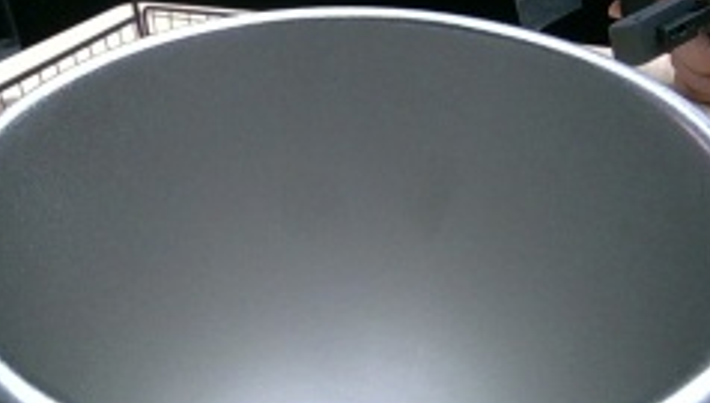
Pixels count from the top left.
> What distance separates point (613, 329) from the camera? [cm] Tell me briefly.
About 8.2 cm from the camera.
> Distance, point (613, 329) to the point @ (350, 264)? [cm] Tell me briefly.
roughly 4.8 cm
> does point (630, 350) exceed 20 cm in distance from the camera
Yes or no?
No
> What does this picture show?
It shows a close view of a big round grey surface with a shiny light rim, with a pale, dark-lined edge and some dark parts behind it.
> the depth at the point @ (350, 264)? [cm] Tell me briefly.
Looks like 11.9 cm.
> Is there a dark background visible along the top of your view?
Yes, there is.
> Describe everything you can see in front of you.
A large, round grey surface with a bright, shiny rim fills most of the view, with a soft glow of light near the bottom. Behind it on the upper left is a pale edge with dark lines in a grid-like pattern. Dark parts and something skin-toned show at the upper right, against a black background.
